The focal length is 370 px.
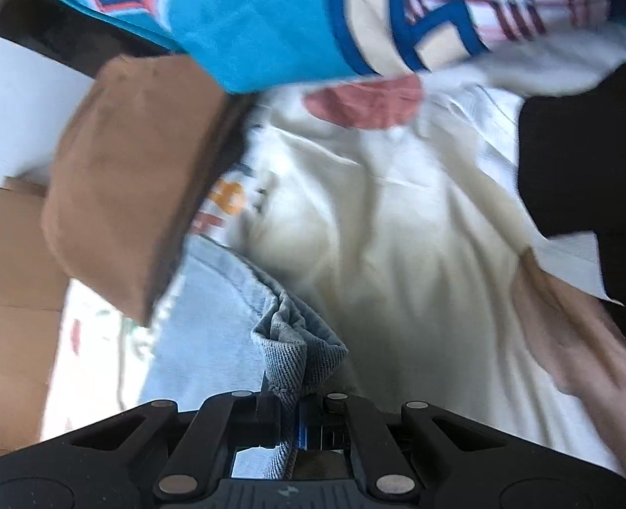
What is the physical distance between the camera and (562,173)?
138mm

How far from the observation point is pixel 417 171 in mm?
226

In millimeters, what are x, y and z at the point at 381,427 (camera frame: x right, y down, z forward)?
(16, 39, 77)

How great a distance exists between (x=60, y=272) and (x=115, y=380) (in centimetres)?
31.7

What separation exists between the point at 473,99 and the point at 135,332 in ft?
1.304

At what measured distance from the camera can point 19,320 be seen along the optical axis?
55.8 centimetres

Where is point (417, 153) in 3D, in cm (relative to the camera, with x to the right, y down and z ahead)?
(6.8, -6.6, 22.9)

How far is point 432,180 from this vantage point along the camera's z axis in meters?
0.214

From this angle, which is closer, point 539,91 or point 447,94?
point 539,91

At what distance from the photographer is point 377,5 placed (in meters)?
0.139

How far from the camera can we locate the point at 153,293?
33.8 centimetres

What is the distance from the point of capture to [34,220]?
0.503m

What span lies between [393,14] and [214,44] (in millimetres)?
102

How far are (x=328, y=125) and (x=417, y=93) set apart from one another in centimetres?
7.3

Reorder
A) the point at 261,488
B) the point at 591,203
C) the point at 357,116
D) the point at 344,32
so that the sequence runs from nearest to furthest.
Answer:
the point at 261,488
the point at 591,203
the point at 344,32
the point at 357,116

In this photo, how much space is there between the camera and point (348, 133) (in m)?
0.273

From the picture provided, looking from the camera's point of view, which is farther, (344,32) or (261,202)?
(261,202)

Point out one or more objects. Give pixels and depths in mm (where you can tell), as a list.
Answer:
- black garment (607, 191)
- teal patterned garment (254, 17): 163 mm
- jeans (294, 350): 113 mm
- brown cushion (129, 185): 335 mm
